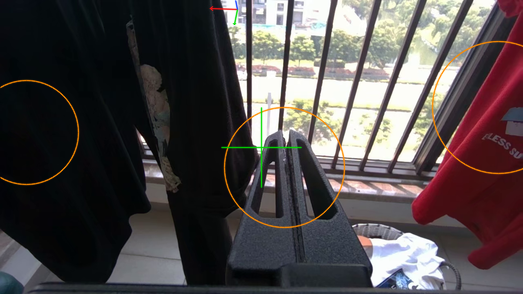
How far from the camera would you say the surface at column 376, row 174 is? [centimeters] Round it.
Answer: about 135 centimetres
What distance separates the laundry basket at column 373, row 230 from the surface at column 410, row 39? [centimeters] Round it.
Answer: about 78 centimetres
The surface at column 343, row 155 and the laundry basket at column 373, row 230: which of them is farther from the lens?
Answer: the surface at column 343, row 155
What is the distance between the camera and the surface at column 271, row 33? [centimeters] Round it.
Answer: about 105 centimetres
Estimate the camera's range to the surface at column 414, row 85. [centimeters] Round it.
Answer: about 118 centimetres
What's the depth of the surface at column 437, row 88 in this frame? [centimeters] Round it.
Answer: about 119 centimetres
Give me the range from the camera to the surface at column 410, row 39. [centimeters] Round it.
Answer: about 105 centimetres
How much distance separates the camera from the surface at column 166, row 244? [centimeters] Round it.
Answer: about 139 centimetres
